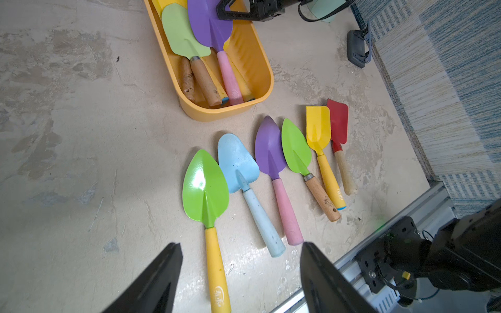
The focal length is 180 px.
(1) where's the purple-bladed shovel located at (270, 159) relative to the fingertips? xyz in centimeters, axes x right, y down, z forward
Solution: (5.3, -3.8, 23.2)
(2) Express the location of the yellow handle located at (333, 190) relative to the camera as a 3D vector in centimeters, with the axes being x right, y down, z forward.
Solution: (17.4, 6.9, 33.4)
